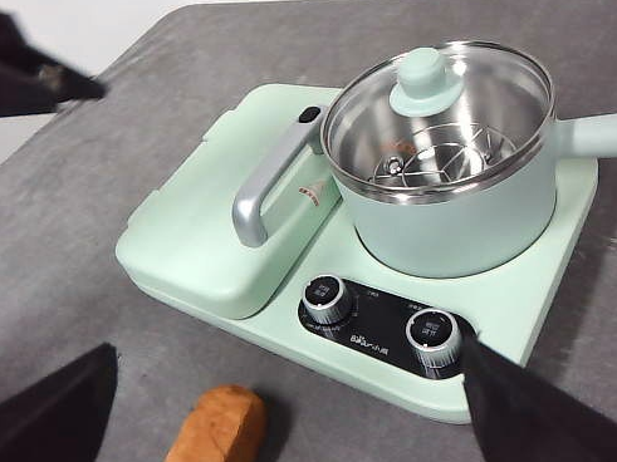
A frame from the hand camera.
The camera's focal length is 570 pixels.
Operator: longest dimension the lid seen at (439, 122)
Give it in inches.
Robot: Roughly 6.0 inches at its longest.
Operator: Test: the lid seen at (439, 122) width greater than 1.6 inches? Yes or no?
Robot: yes
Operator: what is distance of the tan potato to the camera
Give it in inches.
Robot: About 15.2 inches.
